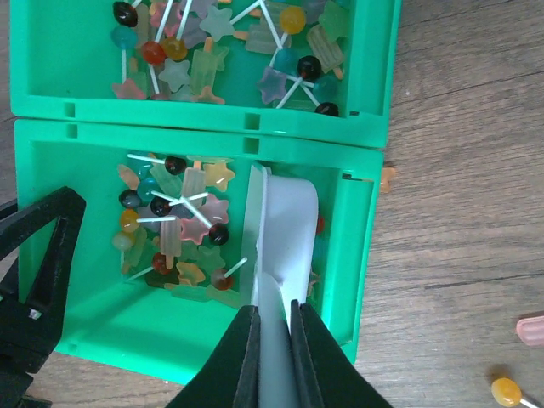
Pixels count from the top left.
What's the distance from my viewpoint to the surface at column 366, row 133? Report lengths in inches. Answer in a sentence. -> The z-distance from the camera to the surface at column 366, row 133 is 5.9 inches.
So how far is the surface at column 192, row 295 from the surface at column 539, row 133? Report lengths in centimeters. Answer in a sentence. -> The straight-line distance between the surface at column 192, row 295 and the surface at column 539, row 133 is 23.0 centimeters.
